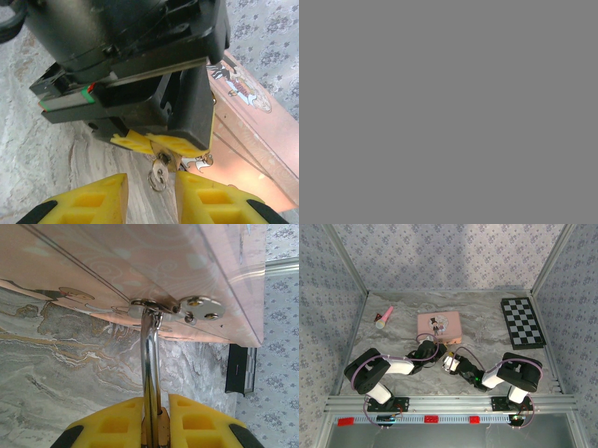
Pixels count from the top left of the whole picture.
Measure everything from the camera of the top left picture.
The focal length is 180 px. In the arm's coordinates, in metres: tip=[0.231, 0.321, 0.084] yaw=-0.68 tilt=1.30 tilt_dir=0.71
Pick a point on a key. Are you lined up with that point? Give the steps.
Key: at (159, 170)
Where the gripper would land if lowered straight down: (104, 217)
Gap right in the image ≈ 0.016 m
Gap up in the image ≈ 0.017 m
Image right, in the arm's axes = (cos(yaw), sin(yaw)) = (cos(-0.68), sin(-0.68)) = (0.778, -0.629)
Image up, in the arm's axes = (-sin(yaw), cos(yaw)) = (0.629, 0.778)
Move = gap right · image right + gap up · image up = 0.016 · (0.778, -0.629) + 0.017 · (0.629, 0.778) = (0.023, 0.003) m
Goal = tip + move = (0.231, 0.321) + (0.023, 0.003) = (0.254, 0.324) m
Distance to move = √(0.023² + 0.003²) = 0.023 m
Lined up (within 0.02 m)? 0.023 ≥ 0.02, so no
